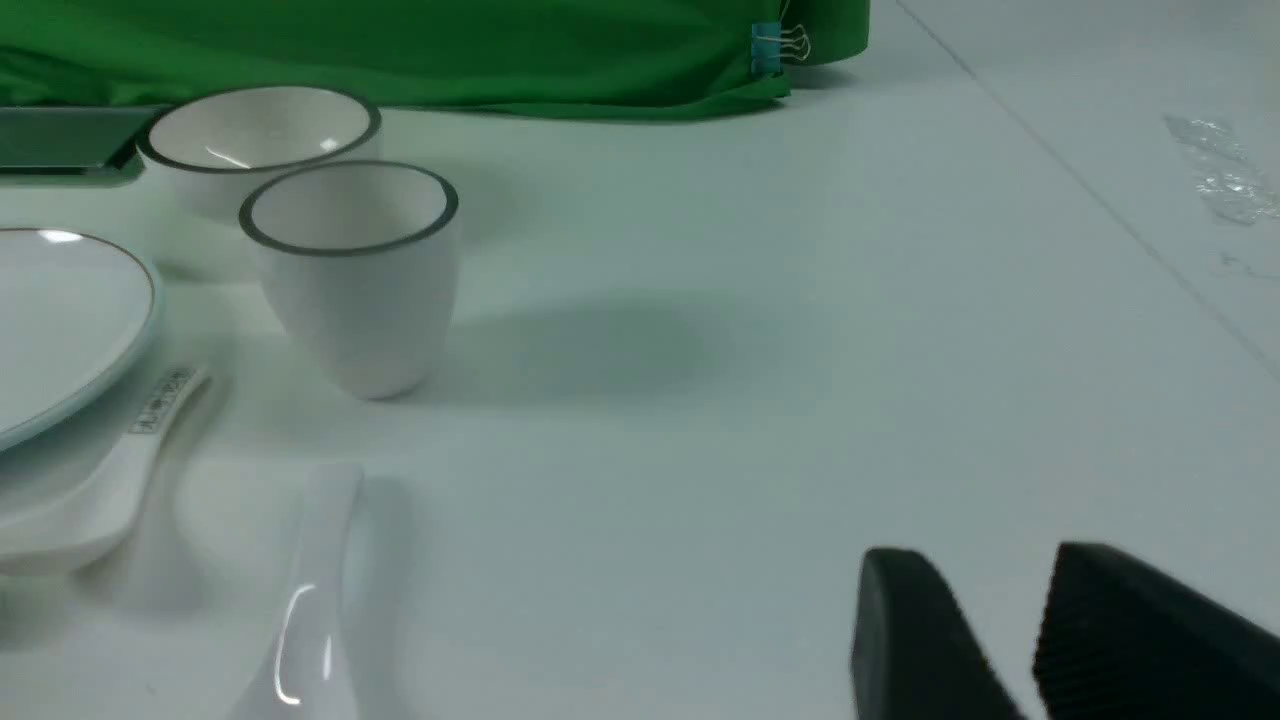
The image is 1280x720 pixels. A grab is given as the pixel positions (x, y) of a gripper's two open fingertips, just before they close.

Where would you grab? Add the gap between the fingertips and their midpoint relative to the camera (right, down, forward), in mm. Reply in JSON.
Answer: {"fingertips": [[240, 287], [478, 256]], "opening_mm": 90, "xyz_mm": [-116, -41, 358]}

